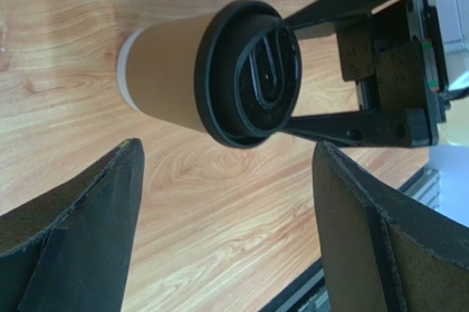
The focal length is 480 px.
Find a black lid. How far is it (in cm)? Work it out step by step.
Location: (248, 74)
Edge pixels: (240, 146), (256, 1)
Span in the image = sqrt((256 - 240)^2 + (146 - 1)^2) = 146 px
Real span ≈ 8.4 cm
Depth = focal length * real span / span in the image = 480 * 8.4 / 146 = 27.6 cm
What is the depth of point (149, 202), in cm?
35.5
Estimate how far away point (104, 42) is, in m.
0.317
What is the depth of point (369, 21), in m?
0.318
